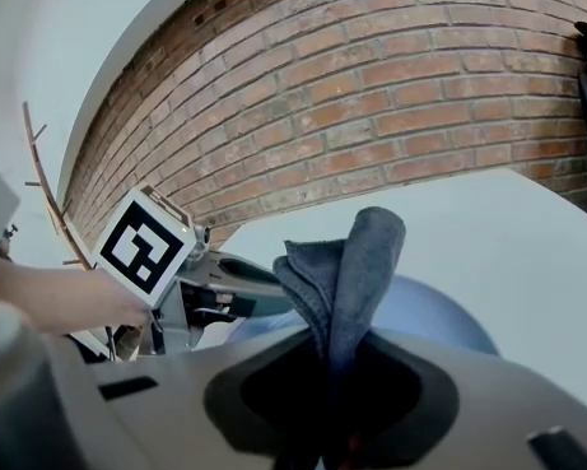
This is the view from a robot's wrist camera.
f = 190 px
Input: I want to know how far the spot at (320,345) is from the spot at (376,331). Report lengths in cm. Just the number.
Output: 2.8
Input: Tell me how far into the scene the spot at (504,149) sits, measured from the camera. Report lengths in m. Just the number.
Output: 0.275
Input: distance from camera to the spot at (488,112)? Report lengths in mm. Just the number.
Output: 255
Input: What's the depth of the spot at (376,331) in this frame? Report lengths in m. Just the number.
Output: 0.081
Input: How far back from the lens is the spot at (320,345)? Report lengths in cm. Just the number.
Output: 8.7
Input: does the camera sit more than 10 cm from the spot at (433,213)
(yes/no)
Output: Yes
